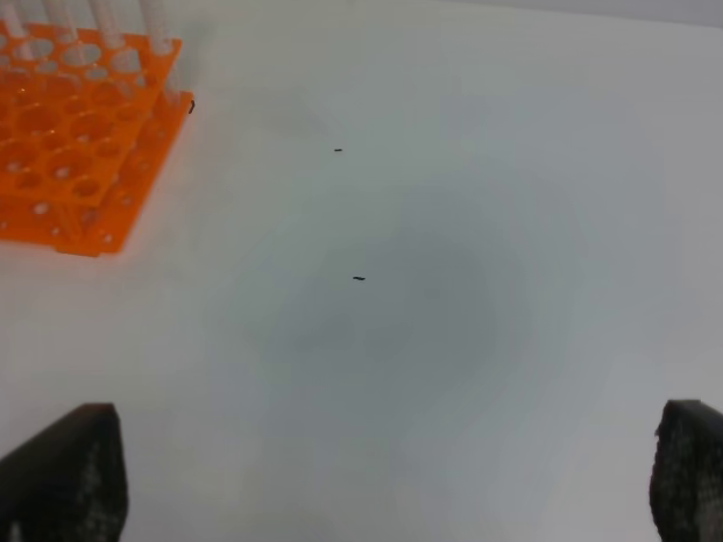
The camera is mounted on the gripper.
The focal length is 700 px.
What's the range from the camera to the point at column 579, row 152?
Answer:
51 cm
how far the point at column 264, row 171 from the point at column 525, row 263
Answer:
19 cm
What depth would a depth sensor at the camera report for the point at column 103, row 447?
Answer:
11 cm
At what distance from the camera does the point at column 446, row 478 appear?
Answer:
36 cm
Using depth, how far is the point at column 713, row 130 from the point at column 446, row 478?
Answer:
34 cm
